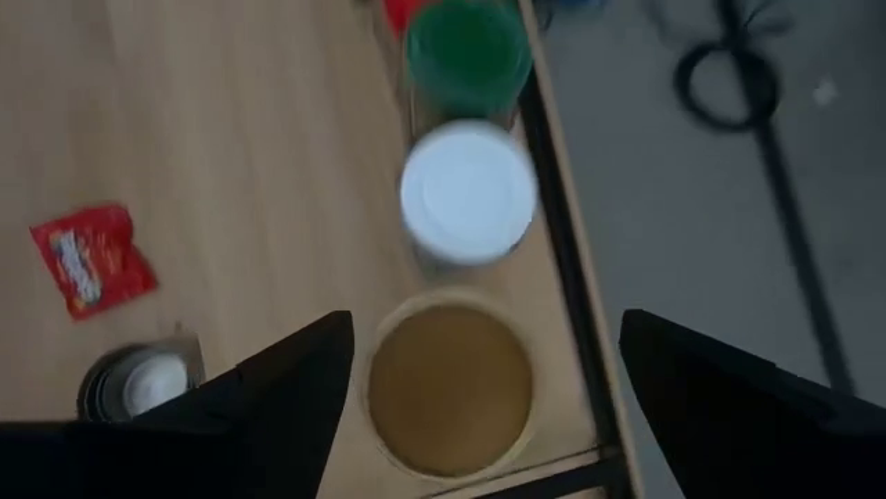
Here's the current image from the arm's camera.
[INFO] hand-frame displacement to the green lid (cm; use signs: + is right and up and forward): -0.4, +6.4, +6.9
